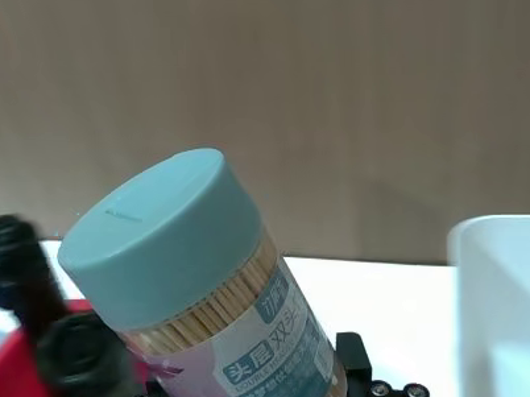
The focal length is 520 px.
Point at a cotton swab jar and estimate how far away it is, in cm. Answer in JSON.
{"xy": [173, 259], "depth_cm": 10.5}
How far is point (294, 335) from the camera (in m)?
0.126
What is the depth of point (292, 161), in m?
0.470
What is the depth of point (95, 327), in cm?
23.7
